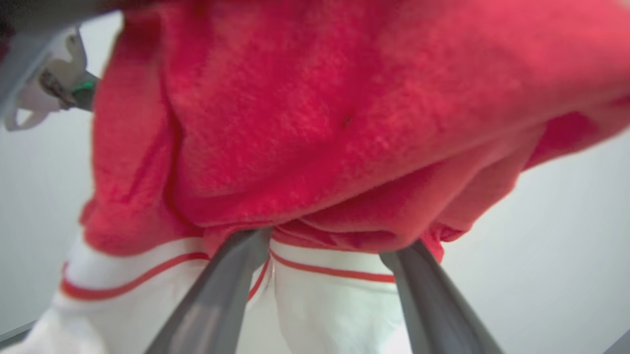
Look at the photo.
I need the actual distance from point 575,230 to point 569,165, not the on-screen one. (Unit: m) About 0.110m apart.
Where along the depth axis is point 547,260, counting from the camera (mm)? The depth is 413mm.
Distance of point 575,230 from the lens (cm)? 38.5cm from the camera.
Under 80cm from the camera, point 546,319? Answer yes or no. Yes.
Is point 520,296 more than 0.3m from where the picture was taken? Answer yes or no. Yes.
